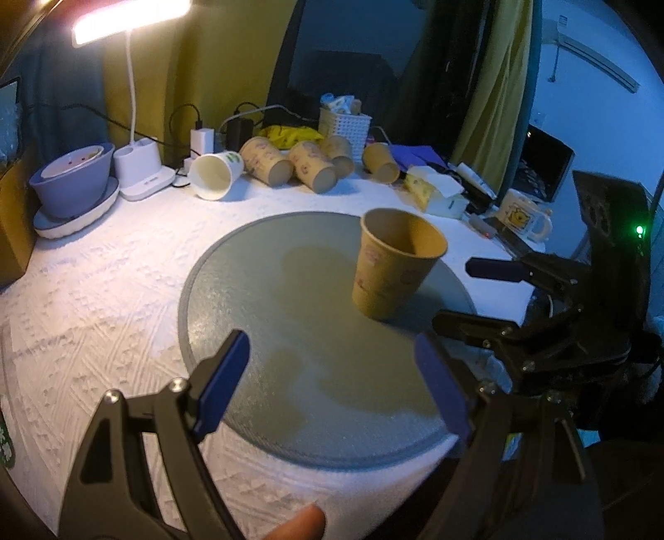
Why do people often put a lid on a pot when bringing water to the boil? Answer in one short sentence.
A lid keeps heat in, so the water boils sooner.
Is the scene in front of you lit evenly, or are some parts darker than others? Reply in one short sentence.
The lighting is uneven, with a bright glow at the top left and darker areas on the right.
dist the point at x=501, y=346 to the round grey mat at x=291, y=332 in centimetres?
Roughly 16.7 cm.
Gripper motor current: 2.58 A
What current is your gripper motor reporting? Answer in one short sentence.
My gripper motor current is 2.58 A.
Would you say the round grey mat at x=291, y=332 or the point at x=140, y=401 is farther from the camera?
The round grey mat at x=291, y=332, it's more distant.
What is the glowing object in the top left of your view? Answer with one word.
Lamp
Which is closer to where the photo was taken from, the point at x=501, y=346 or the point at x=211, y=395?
The point at x=211, y=395 is nearer the lens.
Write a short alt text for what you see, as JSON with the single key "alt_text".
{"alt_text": "A robot gripper reaches over a round grey mat with a brown paper cup on it, with more cups lying at the back of the table."}
